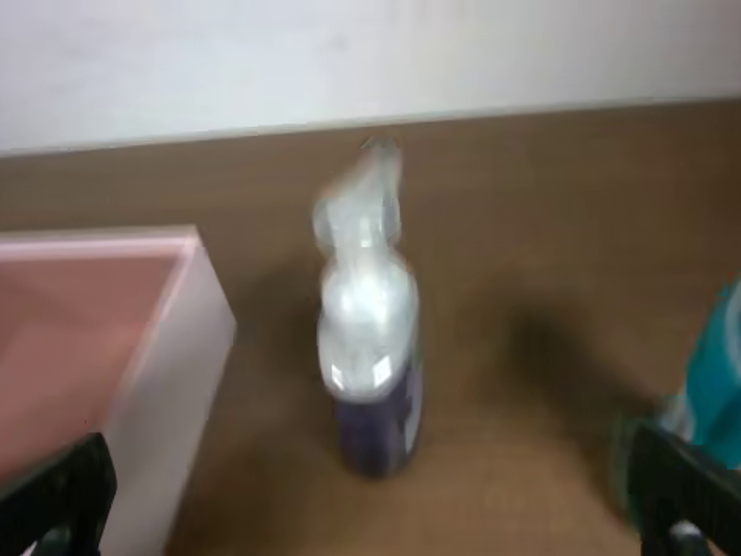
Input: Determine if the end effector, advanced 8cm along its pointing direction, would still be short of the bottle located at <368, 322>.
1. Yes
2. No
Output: 1. Yes
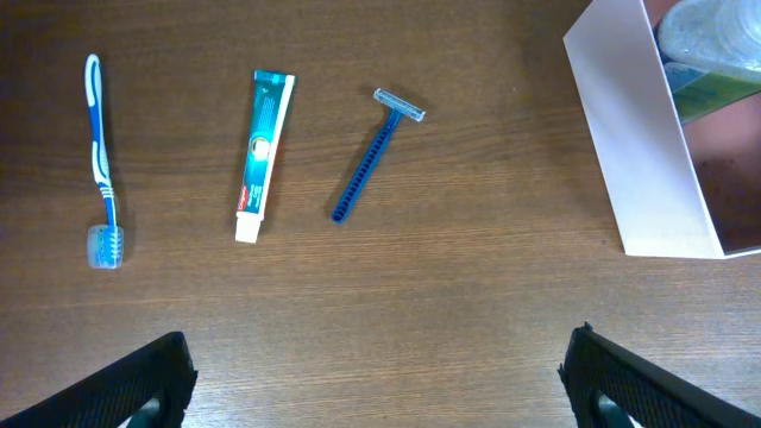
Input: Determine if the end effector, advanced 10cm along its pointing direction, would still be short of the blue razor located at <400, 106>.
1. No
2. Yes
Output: 2. Yes
